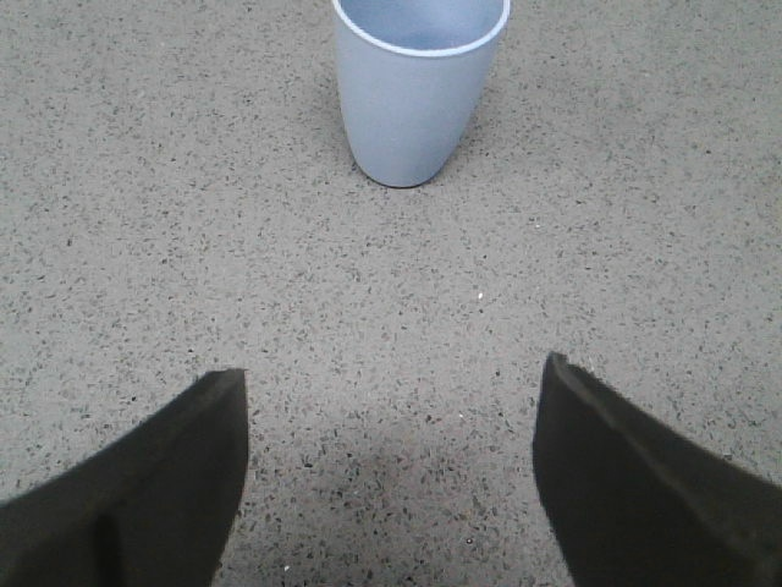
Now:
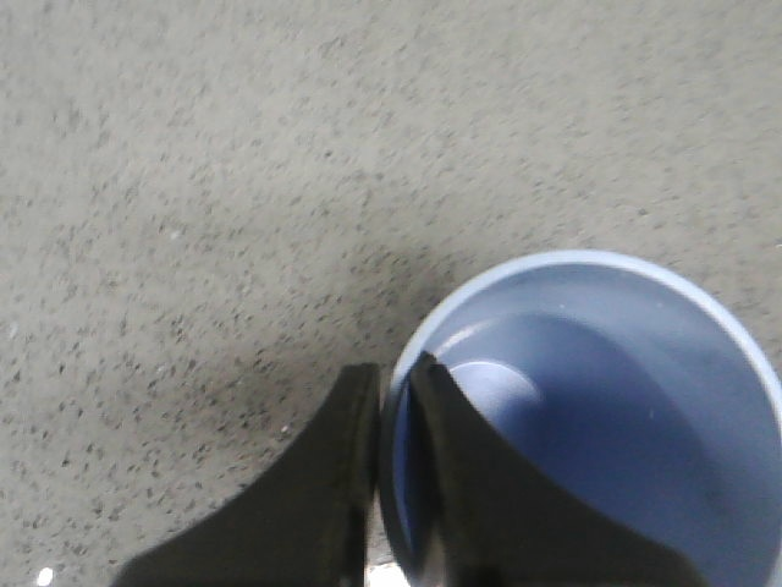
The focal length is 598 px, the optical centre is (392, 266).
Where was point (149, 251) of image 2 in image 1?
[229, 61]
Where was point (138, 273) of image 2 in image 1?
[222, 71]
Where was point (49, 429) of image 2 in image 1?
[162, 144]
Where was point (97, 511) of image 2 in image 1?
[191, 187]
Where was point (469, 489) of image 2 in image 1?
on the gripper
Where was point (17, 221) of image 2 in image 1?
[147, 43]
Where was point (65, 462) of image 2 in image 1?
[171, 162]
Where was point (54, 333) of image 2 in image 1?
[167, 97]
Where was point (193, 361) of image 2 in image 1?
[256, 116]
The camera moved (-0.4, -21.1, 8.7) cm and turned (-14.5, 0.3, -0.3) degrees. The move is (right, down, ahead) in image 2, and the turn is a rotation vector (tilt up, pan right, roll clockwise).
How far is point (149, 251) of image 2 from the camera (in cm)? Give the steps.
Same point in image 1: (229, 61)
Lens distortion: small
Without the rotation = (229, 61) rotated by (14.5, -0.3, 0.3) degrees = (205, -130)
Disparity in y = -130 − 251 = -381 px
Pixels from centre = -130 − 266 = -396 px
Depth = (focal length × move down − pixels from centre × move ahead) ÷ disparity = (598 × (-21.1) − (-396) × 8.7) ÷ (-381) = (-12617.8 − (-3445.2)) ÷ (-381) = -9172.6 ÷ (-381) = 24.1 cm
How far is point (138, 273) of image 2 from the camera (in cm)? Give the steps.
Same point in image 1: (222, 71)
Lens distortion: small
Without the rotation = (222, 71) rotated by (14.5, -0.3, 0.3) degrees = (198, -117)
Disparity in y = -117 − 273 = -390 px
Pixels from centre = -117 − 266 = -383 px
Depth = (focal length × move down − pixels from centre × move ahead) ÷ disparity = (598 × (-21.1) − (-383) × 8.7) ÷ (-390) = (-12617.8 − (-3332.1)) ÷ (-390) = -9285.7 ÷ (-390) = 23.8 cm
